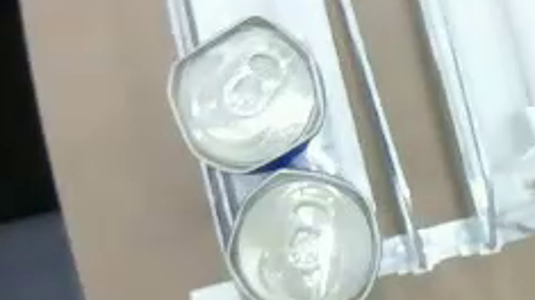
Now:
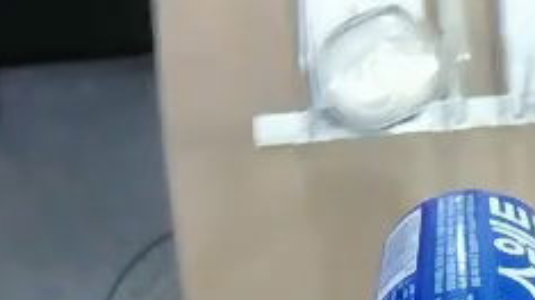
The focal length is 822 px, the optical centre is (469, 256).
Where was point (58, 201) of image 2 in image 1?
out of view
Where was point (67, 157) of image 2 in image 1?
out of view
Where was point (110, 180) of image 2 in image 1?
out of view
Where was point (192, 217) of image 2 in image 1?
out of view
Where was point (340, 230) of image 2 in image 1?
out of view
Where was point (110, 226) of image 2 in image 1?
out of view
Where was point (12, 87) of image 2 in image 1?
out of view
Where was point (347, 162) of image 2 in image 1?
out of view
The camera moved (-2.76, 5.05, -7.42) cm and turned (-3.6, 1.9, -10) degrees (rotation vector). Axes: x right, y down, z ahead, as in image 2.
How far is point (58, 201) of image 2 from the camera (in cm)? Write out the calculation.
Same point in image 1: out of view, so can't triangulate
Depth: about 129.6 cm
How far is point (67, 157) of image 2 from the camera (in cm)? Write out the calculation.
Same point in image 1: out of view, so can't triangulate
Depth: about 129.1 cm
